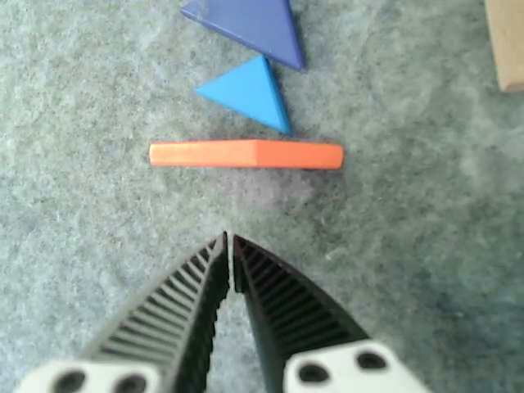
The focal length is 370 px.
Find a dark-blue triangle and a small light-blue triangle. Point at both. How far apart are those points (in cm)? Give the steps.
Dark-blue triangle: at (250, 24), depth ≈ 16.6 cm
Small light-blue triangle: at (246, 91), depth ≈ 16.6 cm
Difference in the image plane ≈ 3.0 cm
Depth difference = 16.6 − 16.6 = 0.0 cm
Straight-line distance = √(difference in the image plane² + depth difference²) = √(3.0² + 0.0²) = 3.0 cm
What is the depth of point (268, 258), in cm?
12.1
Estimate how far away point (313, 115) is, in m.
0.163
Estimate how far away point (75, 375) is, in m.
0.073
